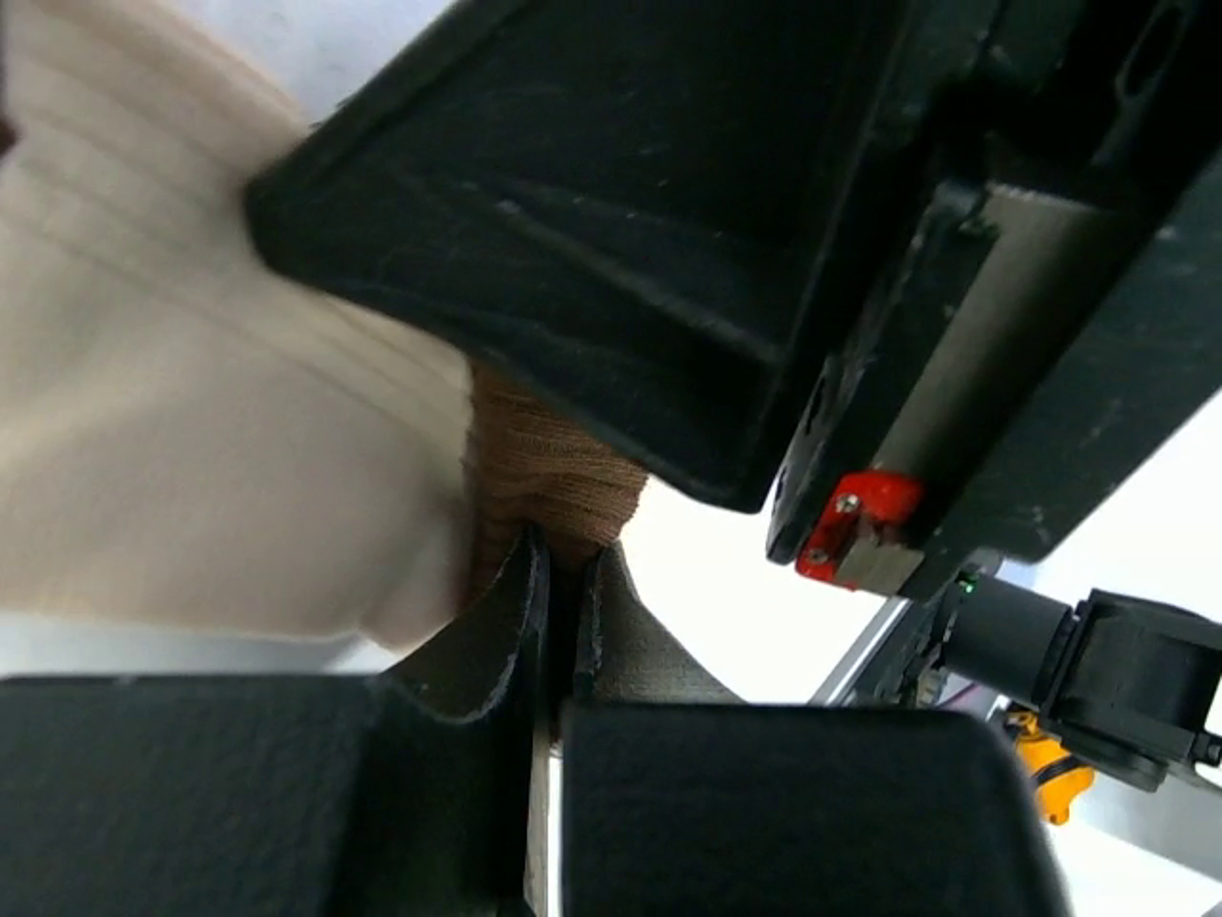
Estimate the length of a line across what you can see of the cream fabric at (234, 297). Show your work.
True size ≈ 8.4 cm
Endpoints: (234, 60), (234, 631)
Size in pixels = 631 − 60 = 571 px
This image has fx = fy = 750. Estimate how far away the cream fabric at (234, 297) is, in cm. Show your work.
Distance from the camera = focal length × true size / size in pixels = 750 × 8.4 / 571 = 11.0 cm
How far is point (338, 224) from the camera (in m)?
0.095
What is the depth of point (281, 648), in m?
0.133
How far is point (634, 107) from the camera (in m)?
0.072
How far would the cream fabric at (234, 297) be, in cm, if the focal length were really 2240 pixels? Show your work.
Distance from the camera = focal length × true size / size in pixels = 2240 × 8.4 / 571 = 33.0 cm
